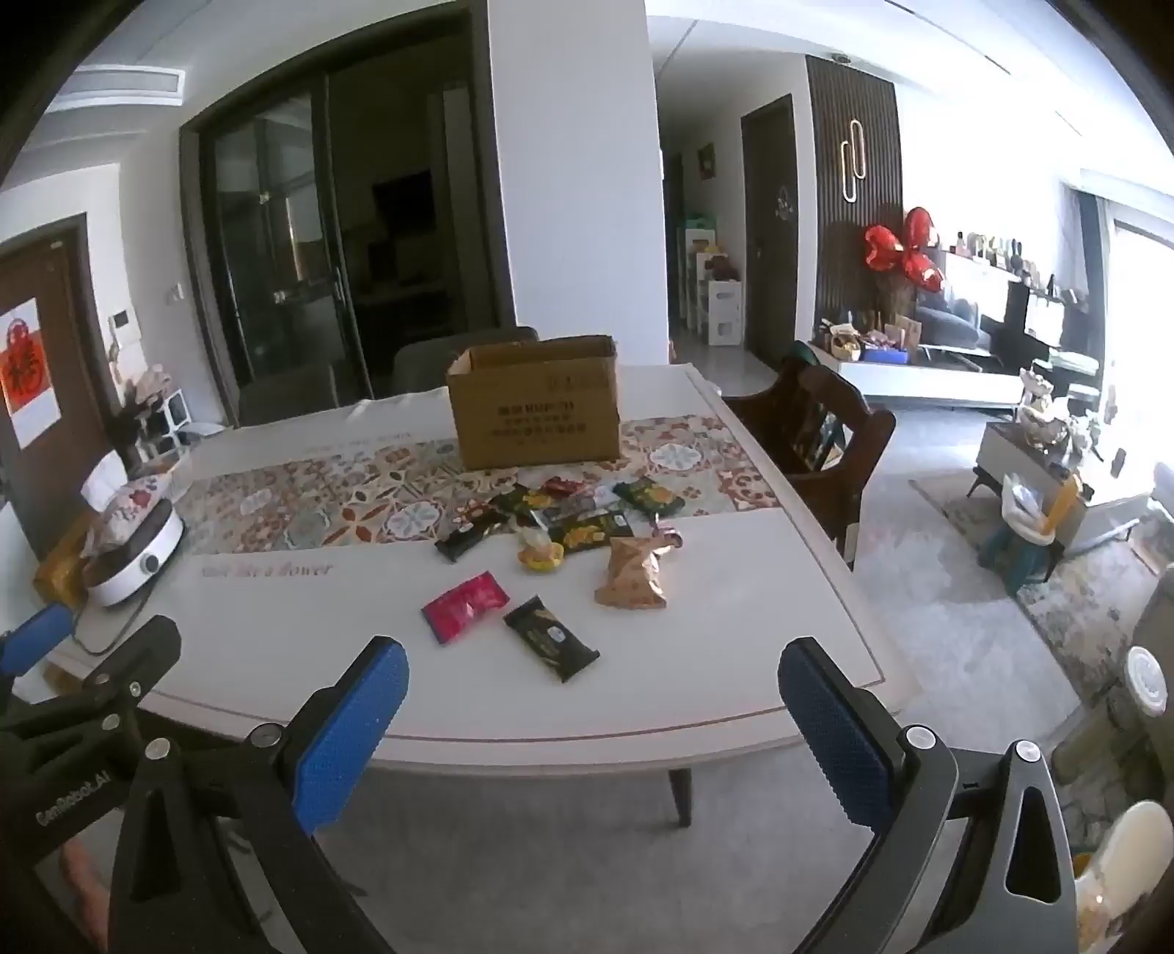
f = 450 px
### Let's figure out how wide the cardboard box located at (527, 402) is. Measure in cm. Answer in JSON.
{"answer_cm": 22.5}

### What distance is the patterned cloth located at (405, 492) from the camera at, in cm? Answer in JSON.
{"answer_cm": 62.0}

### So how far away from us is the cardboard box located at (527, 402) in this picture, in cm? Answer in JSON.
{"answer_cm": 58.9}

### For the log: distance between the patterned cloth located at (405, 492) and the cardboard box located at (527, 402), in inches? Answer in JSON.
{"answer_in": 8.8}

